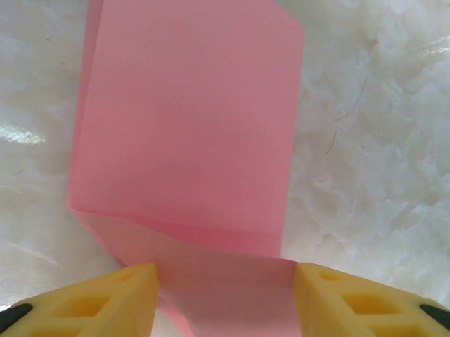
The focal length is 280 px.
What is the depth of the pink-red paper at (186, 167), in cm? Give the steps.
Actual span ≈ 9.9 cm
Edge pixels: (72, 166), (289, 169)
Span in pixels = √((289 − 72)² + (169 − 166)²) = 217 px
Distance from the camera = focal length × actual span / span in pixels = 280 × 9.9 / 217 = 12.8 cm
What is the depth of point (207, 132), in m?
0.123
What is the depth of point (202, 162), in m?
0.123
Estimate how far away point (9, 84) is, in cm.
9.3
